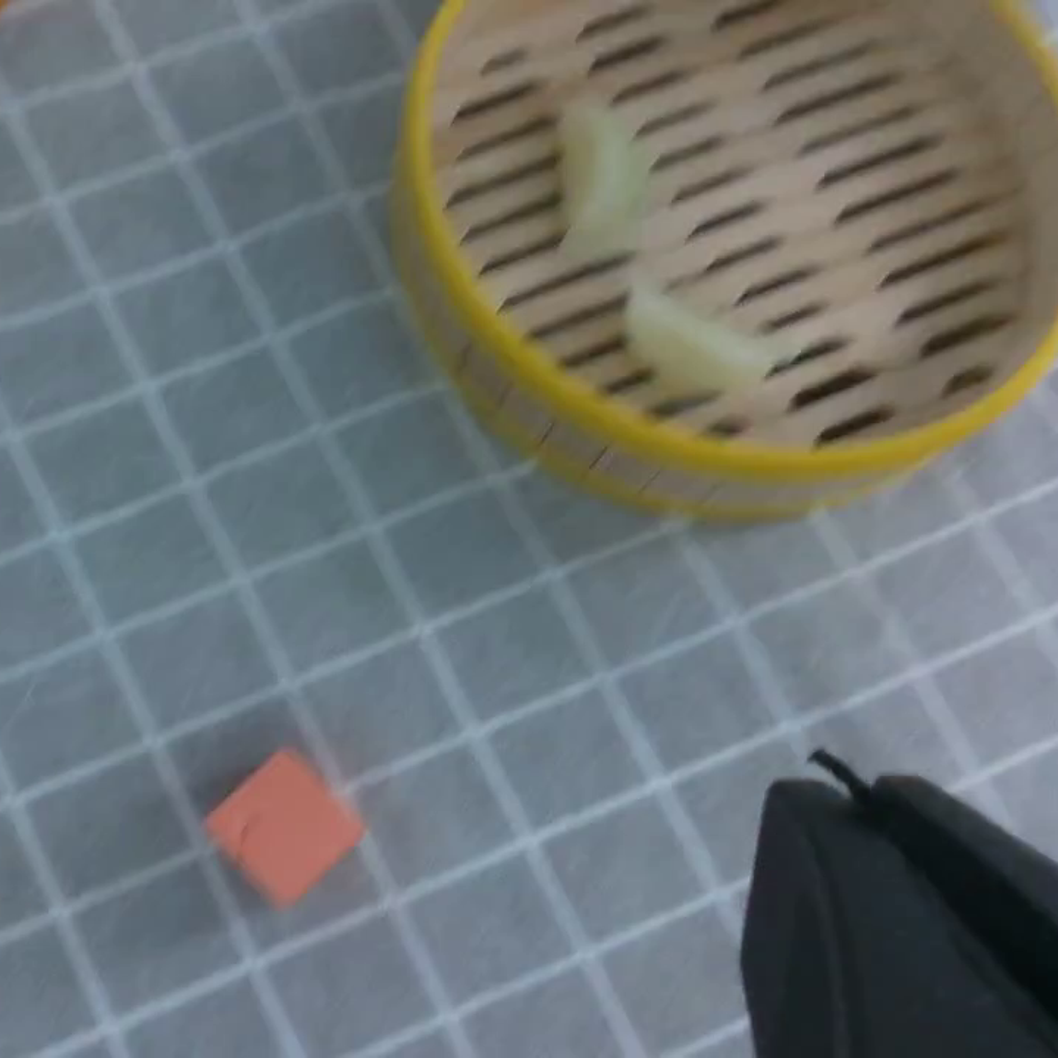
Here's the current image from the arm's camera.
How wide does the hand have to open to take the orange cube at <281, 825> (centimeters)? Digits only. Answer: 3.7
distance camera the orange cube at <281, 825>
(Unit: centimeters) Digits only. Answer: 41.0
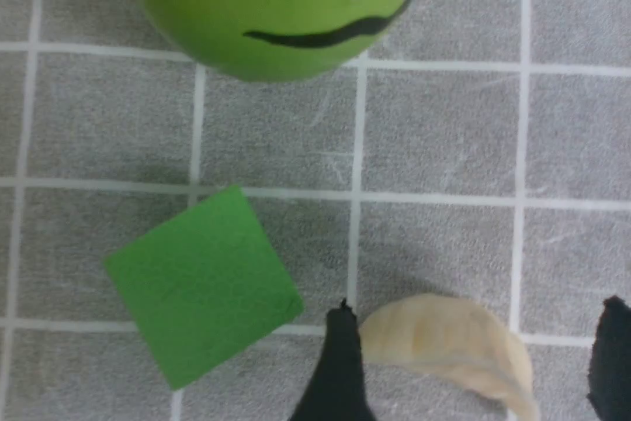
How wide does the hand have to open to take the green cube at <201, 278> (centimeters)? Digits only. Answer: 3.5
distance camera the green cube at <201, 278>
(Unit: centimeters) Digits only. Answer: 11.9
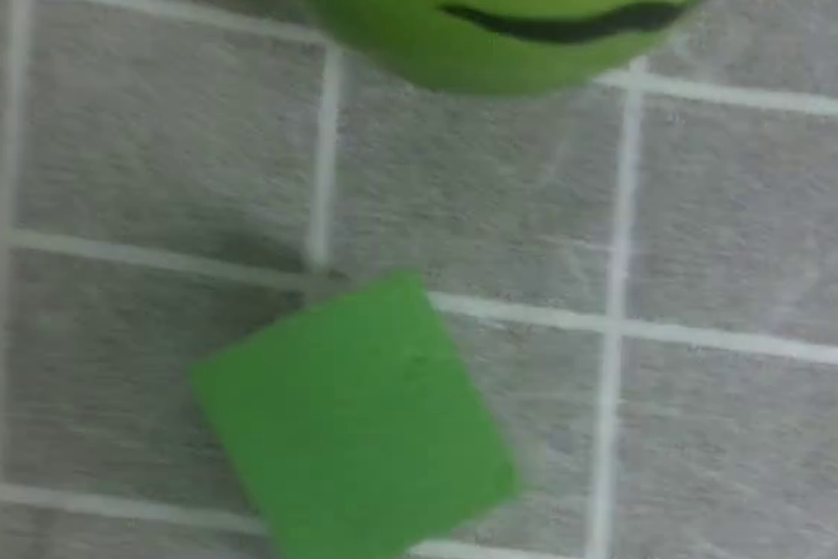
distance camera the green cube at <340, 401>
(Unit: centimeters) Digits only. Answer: 17.9
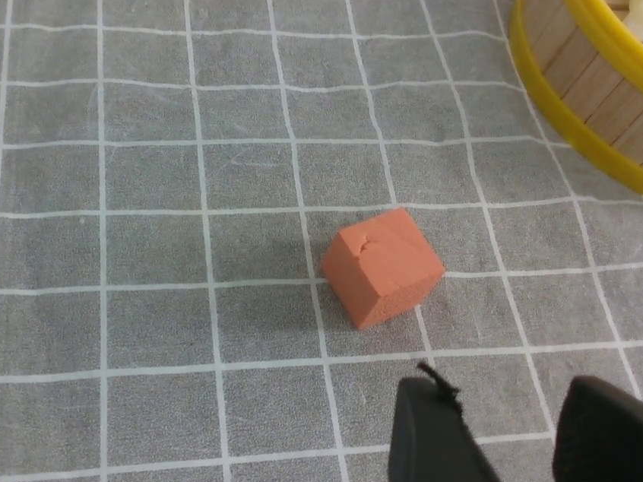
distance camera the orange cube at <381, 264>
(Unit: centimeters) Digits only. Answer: 28.9
